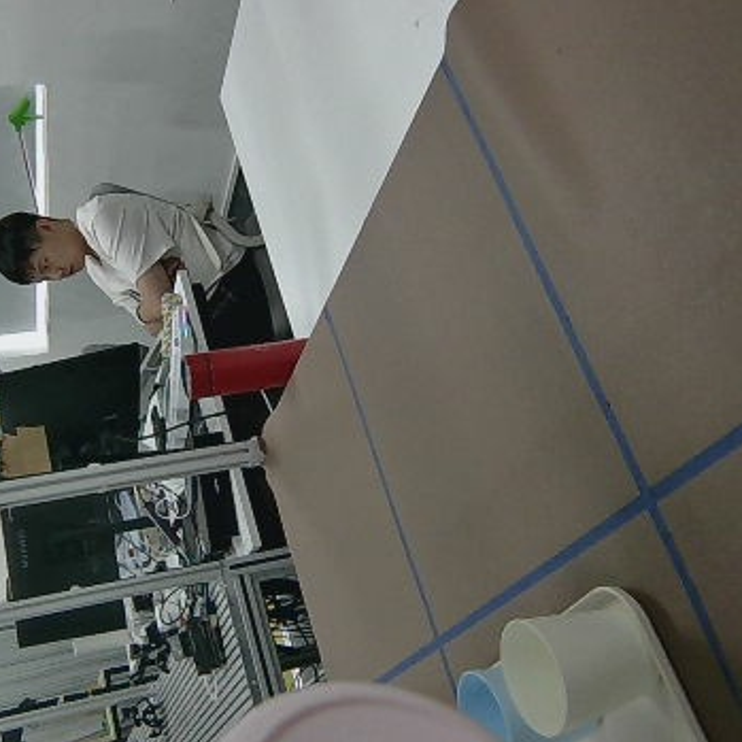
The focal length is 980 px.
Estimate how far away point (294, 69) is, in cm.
144.0
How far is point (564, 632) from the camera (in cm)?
64.7
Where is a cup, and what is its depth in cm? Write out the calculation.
Location: (575, 666)
Edge pixels: (510, 688), (643, 637)
Apparent size = √((643 - 510)² + (688 - 637)²) = 142 px
Physical size ≈ 9.7 cm
Distance = focal length · physical size / apparent size = 980 · 9.7 / 142 = 66.9 cm
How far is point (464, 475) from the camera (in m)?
0.886
